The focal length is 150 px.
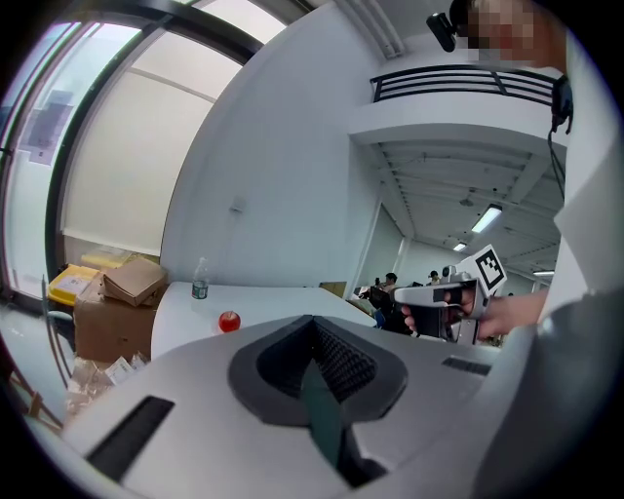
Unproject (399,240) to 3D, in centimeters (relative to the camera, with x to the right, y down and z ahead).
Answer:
(297.6, -24.9, 466.3)

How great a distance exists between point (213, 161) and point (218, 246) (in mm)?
477

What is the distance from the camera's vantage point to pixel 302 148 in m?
1.00

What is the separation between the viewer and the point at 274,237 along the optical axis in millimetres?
1043

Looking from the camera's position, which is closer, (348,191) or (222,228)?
(222,228)

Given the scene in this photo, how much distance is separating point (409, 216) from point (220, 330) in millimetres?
4697

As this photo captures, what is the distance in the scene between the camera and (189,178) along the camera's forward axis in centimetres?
56.9

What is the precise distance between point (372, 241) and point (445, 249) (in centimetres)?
370.4

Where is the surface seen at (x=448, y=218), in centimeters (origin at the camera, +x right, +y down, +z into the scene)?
(332.2, -70.3, 280.9)

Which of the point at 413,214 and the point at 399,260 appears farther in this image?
the point at 399,260

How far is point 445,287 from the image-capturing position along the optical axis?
0.17m

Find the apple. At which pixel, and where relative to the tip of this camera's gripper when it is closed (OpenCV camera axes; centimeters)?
(228,322), offset (-30.2, 20.7, 32.7)

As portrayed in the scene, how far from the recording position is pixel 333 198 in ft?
4.63

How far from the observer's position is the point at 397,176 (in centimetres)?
224.7

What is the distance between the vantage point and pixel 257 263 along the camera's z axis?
995 millimetres

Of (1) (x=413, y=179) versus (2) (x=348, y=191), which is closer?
(2) (x=348, y=191)

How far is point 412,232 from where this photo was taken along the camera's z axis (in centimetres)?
477.0

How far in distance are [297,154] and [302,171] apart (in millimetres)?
131
